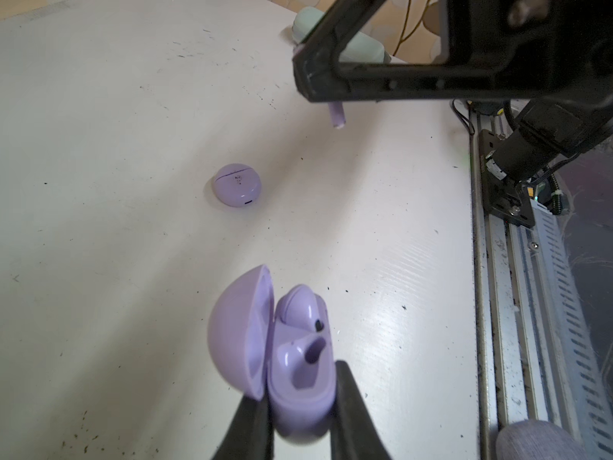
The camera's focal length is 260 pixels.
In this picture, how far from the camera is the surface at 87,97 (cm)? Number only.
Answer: 31.1
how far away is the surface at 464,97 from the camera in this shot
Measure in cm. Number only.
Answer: 8.6
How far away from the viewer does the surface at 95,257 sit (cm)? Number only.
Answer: 21.9
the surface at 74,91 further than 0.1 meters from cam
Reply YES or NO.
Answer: YES
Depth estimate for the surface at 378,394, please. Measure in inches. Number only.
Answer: 8.5
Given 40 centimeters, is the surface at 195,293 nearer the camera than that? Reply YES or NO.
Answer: YES
